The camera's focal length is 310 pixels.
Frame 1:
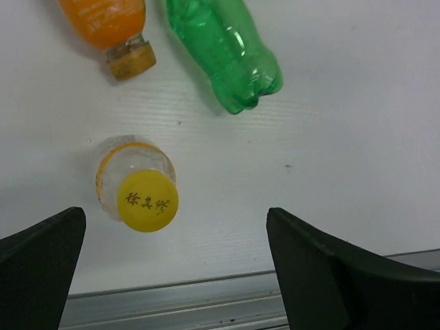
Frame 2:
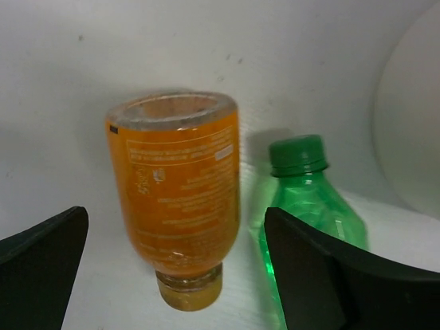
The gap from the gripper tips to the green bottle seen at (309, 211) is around eight centimetres.
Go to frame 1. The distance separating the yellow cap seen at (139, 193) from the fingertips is two centimetres.
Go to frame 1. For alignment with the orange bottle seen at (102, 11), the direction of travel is left.
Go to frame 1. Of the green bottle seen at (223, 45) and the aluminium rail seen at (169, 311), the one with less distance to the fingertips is the green bottle.
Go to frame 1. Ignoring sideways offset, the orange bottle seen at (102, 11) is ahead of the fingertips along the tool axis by fifteen centimetres.
